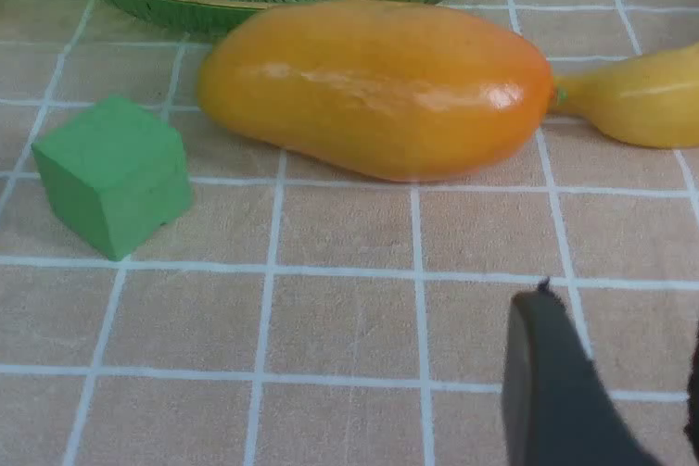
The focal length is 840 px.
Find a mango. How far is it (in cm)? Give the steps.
Position in the image: (375, 84)
Edge pixels: (202, 65), (547, 111)
Apparent span = √((547 − 202)² + (111 − 65)²) = 348 px
Real span ≈ 11.8 cm
Distance from the camera = focal length × real span / apparent span = 840 × 11.8 / 348 = 28.5 cm
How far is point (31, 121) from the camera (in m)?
0.331
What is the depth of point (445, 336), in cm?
25.5
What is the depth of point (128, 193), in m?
0.263
